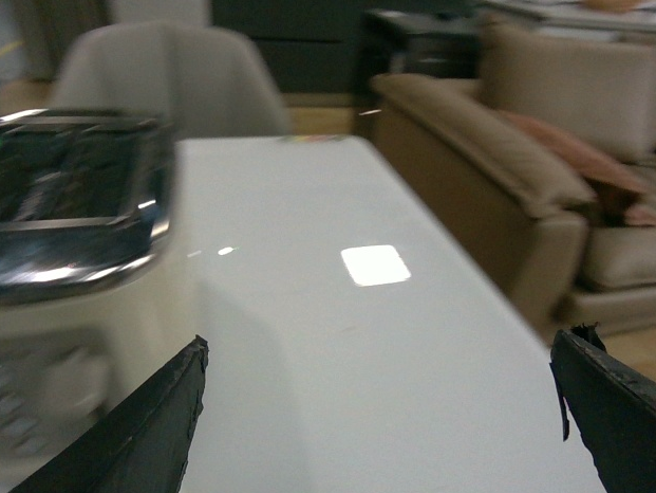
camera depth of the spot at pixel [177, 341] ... 0.275 m
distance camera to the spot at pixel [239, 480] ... 0.314 m
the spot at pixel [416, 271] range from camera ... 0.543 m
